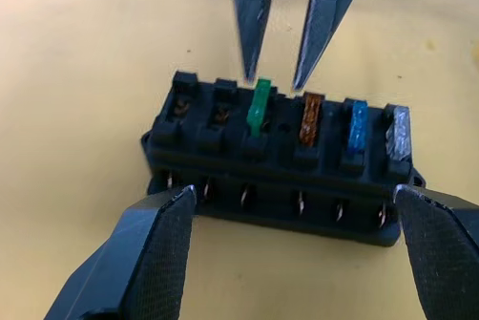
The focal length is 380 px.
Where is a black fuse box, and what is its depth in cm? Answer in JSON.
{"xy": [269, 179], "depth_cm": 13.1}
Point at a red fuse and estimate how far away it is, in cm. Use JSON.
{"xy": [313, 99], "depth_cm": 13.4}
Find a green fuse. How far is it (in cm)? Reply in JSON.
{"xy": [256, 114], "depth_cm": 12.9}
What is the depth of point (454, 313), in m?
0.069
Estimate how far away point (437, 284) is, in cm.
7.6
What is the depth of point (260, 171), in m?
0.129
